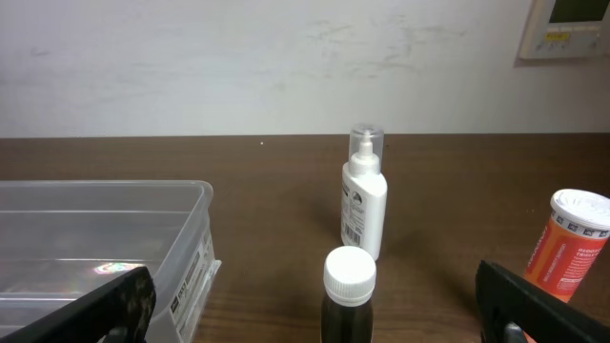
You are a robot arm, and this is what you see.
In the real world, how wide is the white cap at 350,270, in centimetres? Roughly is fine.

3 centimetres.

